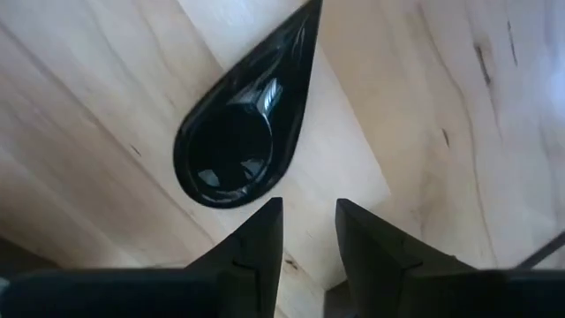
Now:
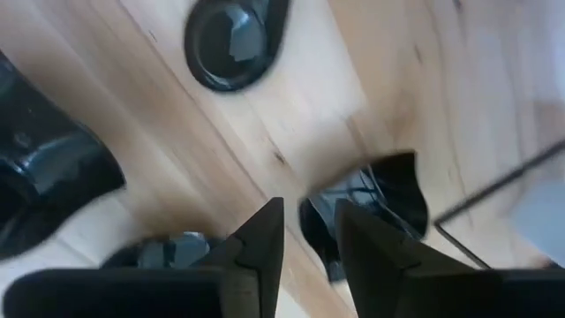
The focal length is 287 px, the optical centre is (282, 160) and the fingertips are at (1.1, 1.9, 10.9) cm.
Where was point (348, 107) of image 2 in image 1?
[369, 200]
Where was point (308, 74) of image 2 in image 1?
[325, 173]
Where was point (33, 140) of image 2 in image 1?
out of view
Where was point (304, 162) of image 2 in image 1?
[321, 264]
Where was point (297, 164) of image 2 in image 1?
[314, 268]
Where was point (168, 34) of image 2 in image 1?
[154, 147]
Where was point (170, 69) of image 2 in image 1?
[159, 186]
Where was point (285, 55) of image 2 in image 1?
[298, 156]
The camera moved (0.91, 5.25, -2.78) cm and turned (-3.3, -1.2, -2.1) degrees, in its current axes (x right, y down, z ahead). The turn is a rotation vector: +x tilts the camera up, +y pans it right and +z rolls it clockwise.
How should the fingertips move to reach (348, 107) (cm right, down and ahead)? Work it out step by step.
Same point in image 1: (369, 200)
Lens distortion: small
Corrected for the turn = (369, 200) rotated by (3.3, 1.2, 2.1) degrees = (374, 187)
Parallax in y = 187 - 107 = 80 px
Pixels from centre = 187 - 160 = 27 px
Depth = (focal length * move down - pixels from centre * move ahead) / parallax = (287 * 5.25 - 27 * (-2.78)) / 80 = (1506.75 - (-75.06)) / 80 = 1581.81 / 80 = 19.8 cm
Right of the camera = (x - centre x) * depth / focal length = (348 - 282) * 19.8 / 287 = 4.6 cm
Down from the camera = (y - centre y) * depth / focal length = (107 - 160) * 19.8 / 287 = -3.7 cm
Offset = (right, down, depth) - fingertips = (4.6, -3.7, 19.8) - (1.1, 1.9, 10.9) = (3.5, -5.6, 8.9) cm
If I closed now, would that point be between the fingertips? no
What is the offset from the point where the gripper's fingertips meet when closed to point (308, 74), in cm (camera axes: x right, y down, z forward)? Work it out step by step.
Same point in image 1: (325, 173)
Lens distortion: small
Corrected for the turn = (325, 173) rotated by (3.3, 1.2, 2.1) degrees = (331, 158)
Parallax in y = 158 - 74 = 84 px
Pixels from centre = 158 - 160 = -2 px
Depth = (focal length * move down - pixels from centre * move ahead) / parallax = (287 * 5.25 - (-2) * (-2.78)) / 84 = (1506.75 - 5.56) / 84 = 1501.19 / 84 = 17.9 cm
Right of the camera = (x - centre x) * depth / focal length = (308 - 282) * 17.9 / 287 = 1.6 cm
Down from the camera = (y - centre y) * depth / focal length = (74 - 160) * 17.9 / 287 = -5.4 cm
Offset = (right, down, depth) - fingertips = (1.6, -5.4, 17.9) - (1.1, 1.9, 10.9) = (0.5, -7.3, 7.0) cm
If I closed now, would that point be between the fingertips? no
